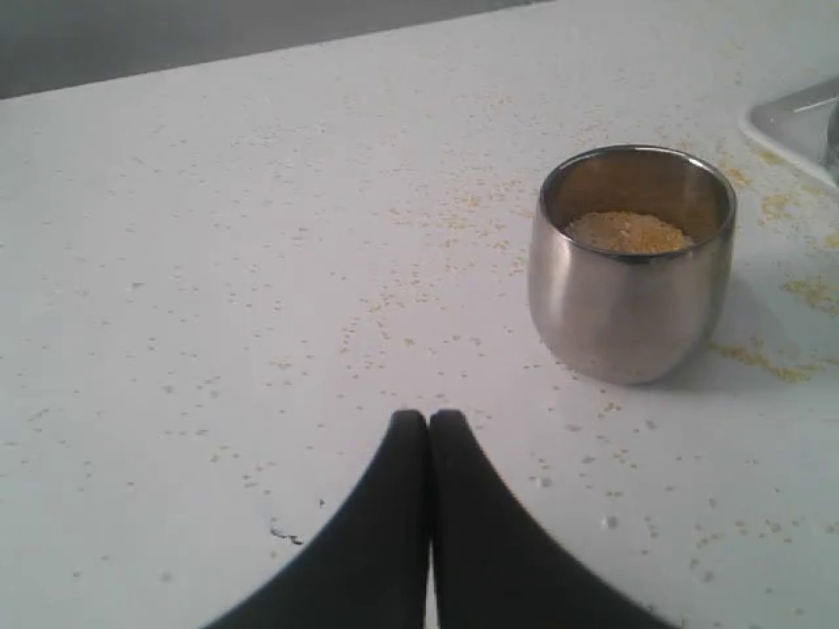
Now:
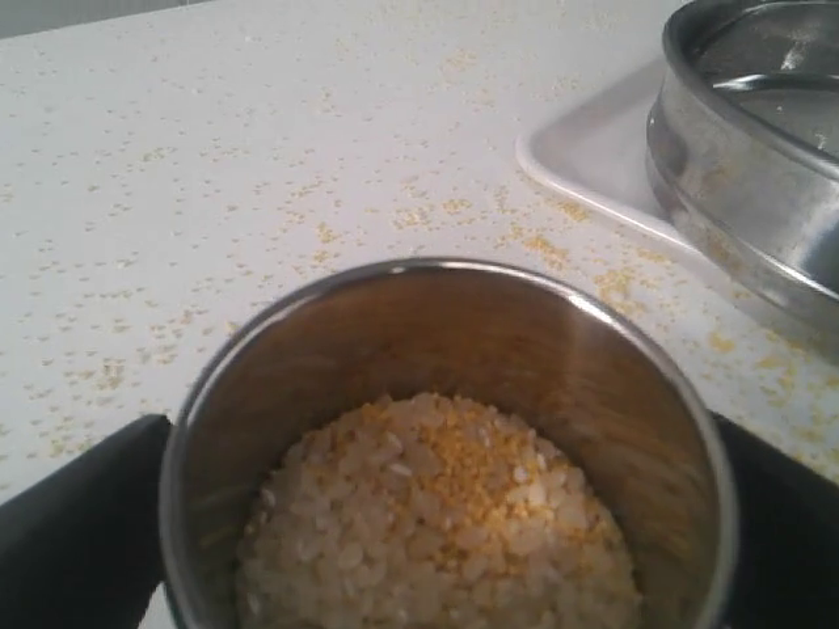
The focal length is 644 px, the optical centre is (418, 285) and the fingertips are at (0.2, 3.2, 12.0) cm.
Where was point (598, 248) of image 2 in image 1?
[775, 181]
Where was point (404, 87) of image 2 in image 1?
[677, 67]
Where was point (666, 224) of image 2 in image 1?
[825, 169]
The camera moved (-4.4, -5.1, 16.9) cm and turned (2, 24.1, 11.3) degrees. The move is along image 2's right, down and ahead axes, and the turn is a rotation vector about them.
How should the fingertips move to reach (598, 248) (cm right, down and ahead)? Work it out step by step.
Same point in image 1: (775, 181)
Lens distortion: small
With the camera's turn undone = (775, 181) rotated by (-2, -24.1, -11.3) degrees = (453, 180)
Disparity in x = 453 − 598 = -145 px
Pixels from centre = 453 − 418 = 35 px
Depth = (focal length × move right − pixels from centre × move ahead) ÷ disparity = (644 × (-4.4) − 35 × 16.9) ÷ (-145) = (-2833.6 − 591.5) ÷ (-145) = -3425.1 ÷ (-145) = 23.6 cm
Right of the camera = (x − centre x) × depth ÷ focal length = (598 − 418) × 23.6 ÷ 644 = 6.6 cm
Down from the camera = (y − centre y) × depth ÷ focal length = (248 − 285) × 23.6 ÷ 644 = -1.4 cm
From the fingertips = (right, down, depth) − fingertips = (6.6, -1.4, 23.6) − (0.2, 3.2, 12.0) = (6.4, -4.6, 11.6) cm
Between the fingers? no
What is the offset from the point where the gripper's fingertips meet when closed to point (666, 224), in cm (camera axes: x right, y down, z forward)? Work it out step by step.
Same point in image 1: (825, 169)
Lens distortion: small
With the camera's turn undone = (825, 169) rotated by (-2, -24.1, -11.3) degrees = (488, 165)
Disparity in x = 488 − 666 = -178 px
Pixels from centre = 488 − 418 = 70 px
Depth = (focal length × move right − pixels from centre × move ahead) ÷ disparity = (644 × (-4.4) − 70 × 16.9) ÷ (-178) = (-2833.6 − 1183) ÷ (-178) = -4016.6 ÷ (-178) = 22.6 cm
Right of the camera = (x − centre x) × depth ÷ focal length = (666 − 418) × 22.6 ÷ 644 = 8.7 cm
Down from the camera = (y − centre y) × depth ÷ focal length = (224 − 285) × 22.6 ÷ 644 = -2.1 cm
From the fingertips = (right, down, depth) − fingertips = (8.7, -2.1, 22.6) − (0.2, 3.2, 12.0) = (8.5, -5.3, 10.6) cm
Between the fingers? no
